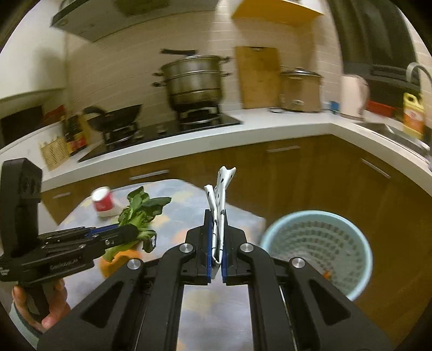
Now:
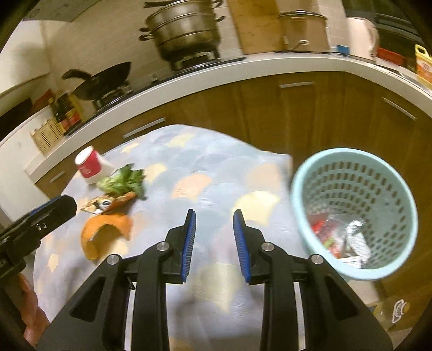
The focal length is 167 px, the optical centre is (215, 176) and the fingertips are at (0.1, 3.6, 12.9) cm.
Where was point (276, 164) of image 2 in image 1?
[250, 227]
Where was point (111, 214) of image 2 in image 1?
[125, 249]
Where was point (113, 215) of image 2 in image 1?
[127, 250]
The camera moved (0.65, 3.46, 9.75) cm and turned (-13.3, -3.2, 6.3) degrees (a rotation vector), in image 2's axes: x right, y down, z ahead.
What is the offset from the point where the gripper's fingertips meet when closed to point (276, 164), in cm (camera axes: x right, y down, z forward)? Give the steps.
In image 1: (250, 227)
Lens distortion: too large to triangulate
Depth ≈ 21.6 cm
Right of the camera ≈ 8.3 cm
Down from the camera ≈ -1.5 cm
Offset = (right, down, depth) − fingertips = (8.3, -1.5, 21.6) − (0.1, 3.6, 12.9) = (8.2, -5.1, 8.7) cm
Between the fingers? no
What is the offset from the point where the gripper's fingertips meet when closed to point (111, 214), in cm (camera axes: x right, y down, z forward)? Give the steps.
In image 1: (125, 249)
Lens distortion: noticeable, but triangulation still works here
With the camera's turn undone = (125, 249) rotated by (13.3, 3.2, -6.3) degrees = (148, 213)
Disparity in x = 148 − 111 = 37 px
Pixels from centre = 148 − 215 = -67 px
Depth = (focal length × move right − pixels from centre × move ahead) / disparity = (167 × 0.65 − (-67) × 9.75) / 37 = (108.55 − (-653.25)) / 37 = 761.8 / 37 = 20.6 cm
Right of the camera ≈ -15.3 cm
Down from the camera ≈ 5.6 cm
Offset = (right, down, depth) − fingertips = (-15.3, 5.6, 20.6) − (0.1, 3.6, 12.9) = (-15.4, 2.0, 7.7) cm
Between the fingers? no
